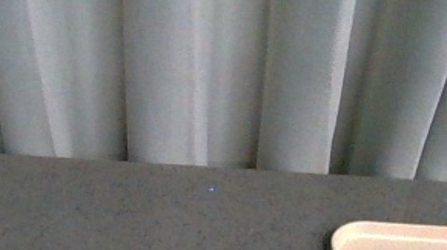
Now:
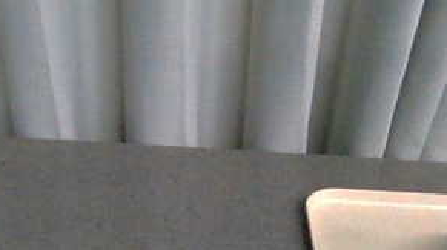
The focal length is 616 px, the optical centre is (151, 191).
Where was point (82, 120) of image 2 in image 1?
[79, 135]
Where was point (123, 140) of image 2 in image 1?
[125, 158]
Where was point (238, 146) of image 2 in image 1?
[253, 165]
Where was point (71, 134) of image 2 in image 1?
[67, 151]
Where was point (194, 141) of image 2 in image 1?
[203, 159]
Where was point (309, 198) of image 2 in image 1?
[336, 233]
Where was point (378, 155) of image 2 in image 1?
[409, 176]
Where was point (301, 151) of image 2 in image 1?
[324, 171]
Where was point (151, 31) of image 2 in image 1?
[155, 40]
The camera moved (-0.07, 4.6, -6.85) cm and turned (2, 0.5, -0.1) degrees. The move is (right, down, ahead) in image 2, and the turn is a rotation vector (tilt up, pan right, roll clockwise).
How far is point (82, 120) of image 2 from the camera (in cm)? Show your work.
Match in image 1: (79, 135)
Lens distortion: small
With the camera's turn undone = (79, 135) rotated by (-2, -0.5, 0.1) degrees = (74, 156)
Parallax in y = 156 - 120 = 36 px
Pixels from centre = 156 - 191 = -35 px
Depth = (focal length · move down - pixels from centre · move ahead) / parallax = (616 · 4.6 - (-35) · (-6.85)) / 36 = (2833.6 - 239.75) / 36 = 2593.85 / 36 = 72.1 cm
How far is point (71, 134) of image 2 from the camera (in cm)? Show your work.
Match in image 1: (67, 151)
Lens distortion: small
With the camera's turn undone = (67, 151) rotated by (-2, -0.5, 0.1) degrees = (62, 172)
Parallax in y = 172 - 134 = 38 px
Pixels from centre = 172 - 191 = -19 px
Depth = (focal length · move down - pixels from centre · move ahead) / parallax = (616 · 4.6 - (-19) · (-6.85)) / 38 = (2833.6 - 130.15) / 38 = 2703.45 / 38 = 71.1 cm
